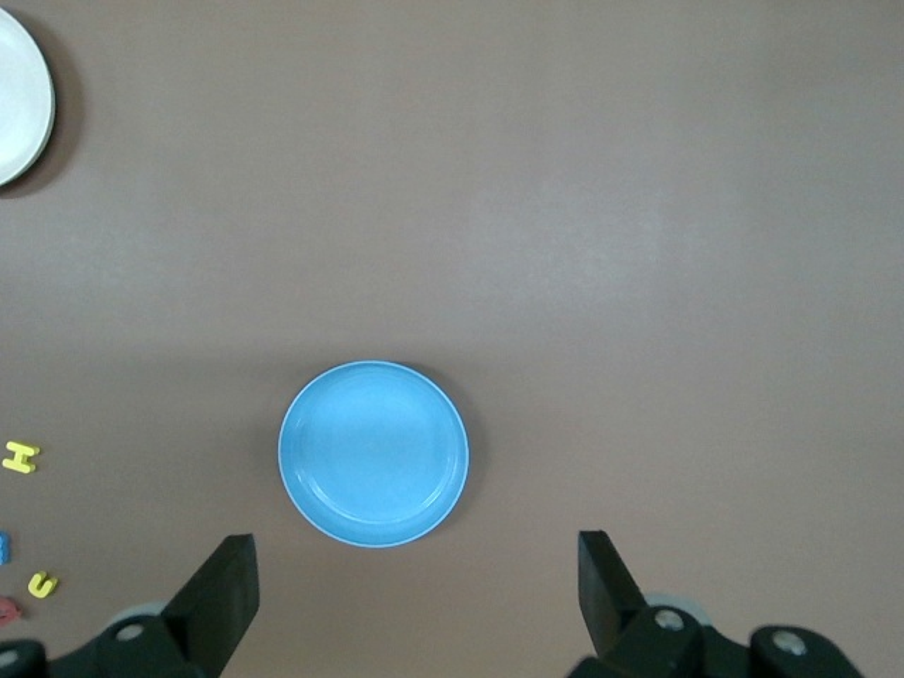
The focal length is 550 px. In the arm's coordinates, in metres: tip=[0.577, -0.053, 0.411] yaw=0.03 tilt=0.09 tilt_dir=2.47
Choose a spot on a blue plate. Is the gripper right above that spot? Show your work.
Blue plate: at (372, 437)
Where the gripper would land: (467, 374)
Error right in the image: about -0.102 m
Error up in the image: about -0.066 m
Image right, in the arm's axes = (cos(yaw), sin(yaw)) = (cos(0.03), sin(0.03)) = (1.000, 0.030)
Image up, in the arm's axes = (-sin(yaw), cos(yaw)) = (-0.030, 1.000)
Move = error right * image right + error up * image up = -0.102 * (1.000, 0.030) + (-0.066) * (-0.030, 1.000) = (-0.100, -0.069) m
Goal = tip + move = (0.577, -0.053) + (-0.100, -0.069) = (0.477, -0.122) m
Distance to move = sqrt((-0.100)^2 + (-0.069)^2) = 0.121 m
Lined up (within 0.02 m)? 0.121 >= 0.02, so no
